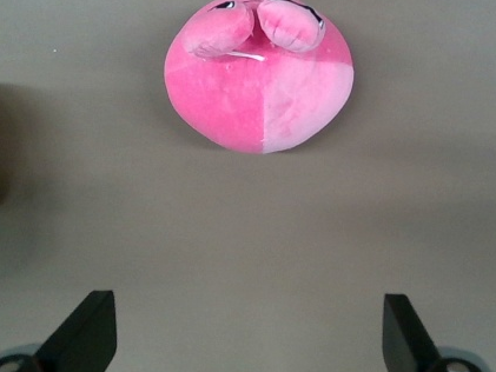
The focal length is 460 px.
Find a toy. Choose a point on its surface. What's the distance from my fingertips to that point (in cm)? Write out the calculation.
Where the fingertips would meet: at (254, 305), depth: about 16.4 cm
Toy: at (259, 73), depth: about 38.9 cm
Ahead = object depth - fingertip depth = 38.9 - 16.4 = 22.5 cm
Right of the fingertips: about -1.0 cm
Down from the fingertips: about -11.6 cm
Straight-line distance = sqrt(ahead^2 + right^2 + down^2) = sqrt(22.5^2 + (-1.0)^2 + (-11.6)^2) = 25.3 cm
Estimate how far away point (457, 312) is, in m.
0.582
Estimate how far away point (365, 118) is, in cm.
51.9
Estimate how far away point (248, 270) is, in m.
0.565
